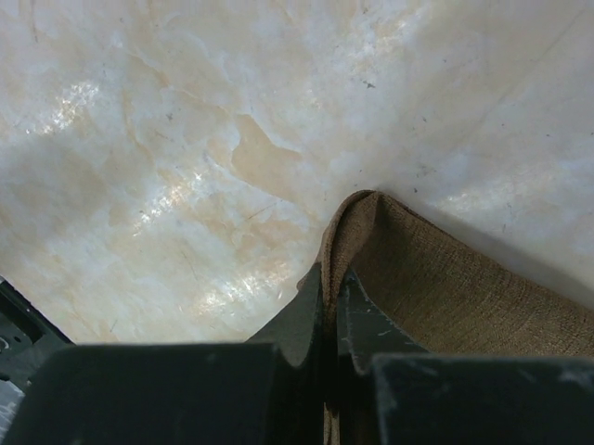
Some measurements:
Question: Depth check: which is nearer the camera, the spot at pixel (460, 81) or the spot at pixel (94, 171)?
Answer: The spot at pixel (460, 81).

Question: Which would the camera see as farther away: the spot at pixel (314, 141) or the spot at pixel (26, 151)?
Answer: The spot at pixel (26, 151).

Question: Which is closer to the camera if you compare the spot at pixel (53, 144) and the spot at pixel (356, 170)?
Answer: The spot at pixel (356, 170).

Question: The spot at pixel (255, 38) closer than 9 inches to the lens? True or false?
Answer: True.

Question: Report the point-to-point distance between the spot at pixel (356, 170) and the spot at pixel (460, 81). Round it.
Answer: 2 inches.

